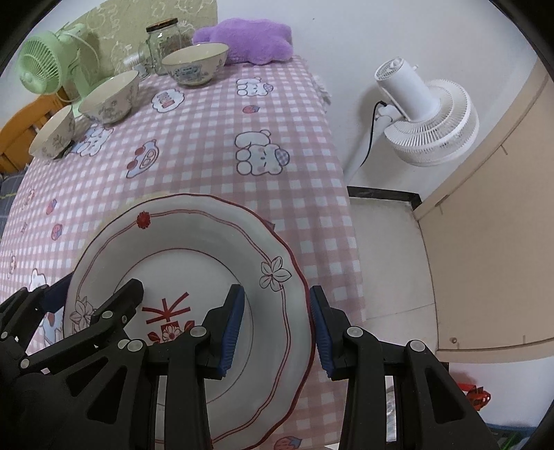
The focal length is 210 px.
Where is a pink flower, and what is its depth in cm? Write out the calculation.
Position in the image: (276, 275)
Opposite edges: (265, 261), (281, 289)
Size in the image = √((281 − 265)² + (289 − 261)²) = 32 px
Actual size ≈ 1.8 cm
Depth = focal length × actual size ÷ size in the image = 210 × 1.8 ÷ 32 = 11.8 cm
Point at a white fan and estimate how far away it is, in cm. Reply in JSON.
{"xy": [429, 125], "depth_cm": 34.1}
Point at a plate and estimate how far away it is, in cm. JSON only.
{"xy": [187, 245], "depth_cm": 13.9}
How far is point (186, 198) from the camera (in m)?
0.136
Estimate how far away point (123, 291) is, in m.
0.106
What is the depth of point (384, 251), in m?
1.007
